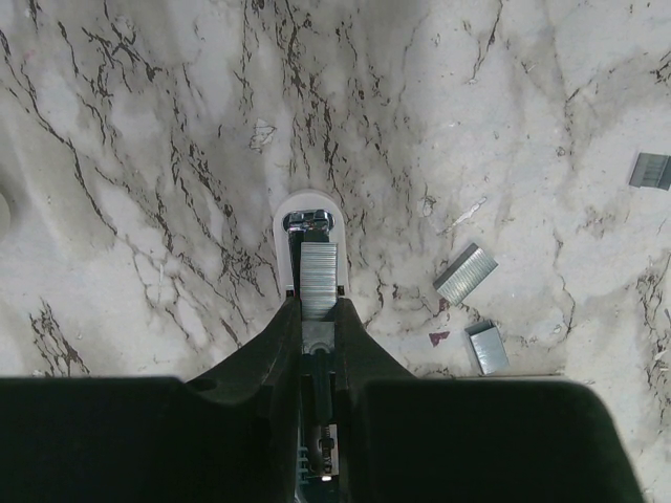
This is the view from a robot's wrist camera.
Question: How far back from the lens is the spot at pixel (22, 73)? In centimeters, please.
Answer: Close to 14.0 centimeters.

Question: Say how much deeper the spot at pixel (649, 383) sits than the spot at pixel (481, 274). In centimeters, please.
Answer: The gap is 3.1 centimeters.

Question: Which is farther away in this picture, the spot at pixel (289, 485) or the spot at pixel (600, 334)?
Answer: My answer is the spot at pixel (600, 334).

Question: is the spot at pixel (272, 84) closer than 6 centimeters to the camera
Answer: No

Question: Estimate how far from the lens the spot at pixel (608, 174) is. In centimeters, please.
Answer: 16.4 centimeters, roughly.

